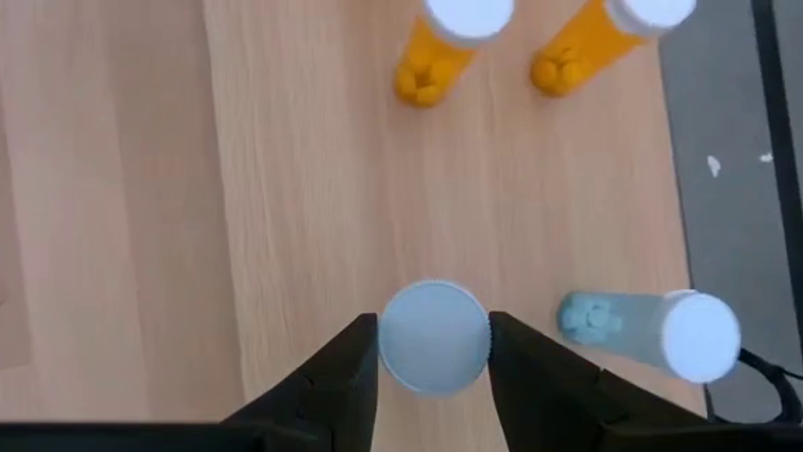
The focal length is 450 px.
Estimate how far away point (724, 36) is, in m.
1.252
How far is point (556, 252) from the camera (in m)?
0.193
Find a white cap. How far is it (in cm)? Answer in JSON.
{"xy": [432, 321], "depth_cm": 10.5}
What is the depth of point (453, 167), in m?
0.187
